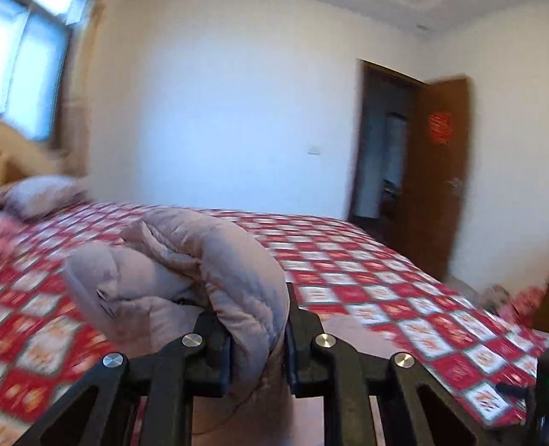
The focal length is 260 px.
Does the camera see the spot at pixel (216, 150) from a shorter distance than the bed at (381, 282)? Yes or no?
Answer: No
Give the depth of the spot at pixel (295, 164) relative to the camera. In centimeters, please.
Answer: ~235 centimeters
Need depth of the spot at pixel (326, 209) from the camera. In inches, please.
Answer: ~99 inches
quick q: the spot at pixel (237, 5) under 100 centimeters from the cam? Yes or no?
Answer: No
